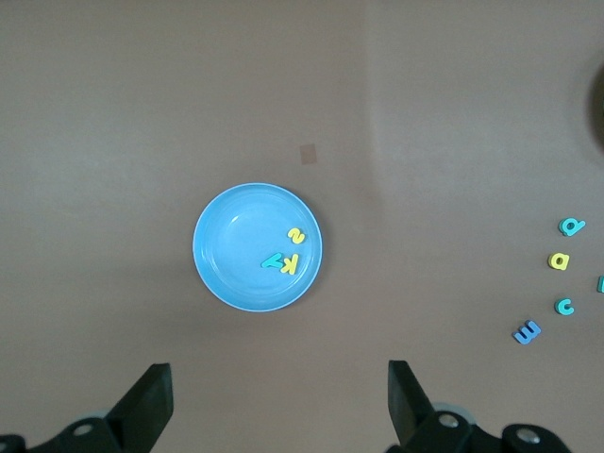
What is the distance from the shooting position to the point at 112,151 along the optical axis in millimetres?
582

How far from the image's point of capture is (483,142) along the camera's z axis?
1.811 feet

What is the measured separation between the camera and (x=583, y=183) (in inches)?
21.63

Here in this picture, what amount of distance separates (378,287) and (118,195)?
17.41 inches

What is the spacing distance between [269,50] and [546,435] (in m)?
0.581

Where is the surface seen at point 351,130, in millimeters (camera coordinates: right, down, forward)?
(71, -153, 561)

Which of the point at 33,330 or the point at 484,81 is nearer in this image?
the point at 484,81

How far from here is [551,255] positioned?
55.9 cm

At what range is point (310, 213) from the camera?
1.800ft

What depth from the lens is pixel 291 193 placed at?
548 mm

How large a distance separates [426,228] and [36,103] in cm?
65.1

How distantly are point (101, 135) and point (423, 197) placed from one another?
1.700 ft

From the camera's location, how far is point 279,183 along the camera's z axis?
573 mm

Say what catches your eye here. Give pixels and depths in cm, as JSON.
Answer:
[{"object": "blue plate", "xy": [237, 274], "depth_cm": 58.3}]

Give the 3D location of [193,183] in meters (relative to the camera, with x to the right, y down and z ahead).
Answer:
(-0.176, -0.075, 0.579)

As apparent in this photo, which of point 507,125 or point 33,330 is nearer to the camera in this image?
point 507,125

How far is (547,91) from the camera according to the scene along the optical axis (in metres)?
0.542
